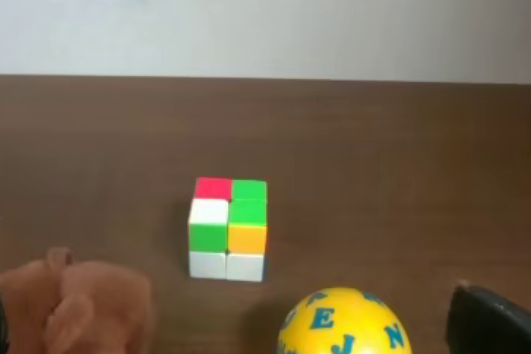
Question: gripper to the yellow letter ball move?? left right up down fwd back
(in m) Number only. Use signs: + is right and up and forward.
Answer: [0.049, -0.103, 0.080]

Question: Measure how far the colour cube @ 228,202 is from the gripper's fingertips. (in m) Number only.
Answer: 0.216

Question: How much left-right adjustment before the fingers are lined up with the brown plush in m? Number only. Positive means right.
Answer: -0.071

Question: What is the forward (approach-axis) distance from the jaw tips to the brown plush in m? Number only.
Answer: 0.092

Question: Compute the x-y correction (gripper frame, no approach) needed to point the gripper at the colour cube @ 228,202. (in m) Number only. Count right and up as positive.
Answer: [-0.004, -0.099]

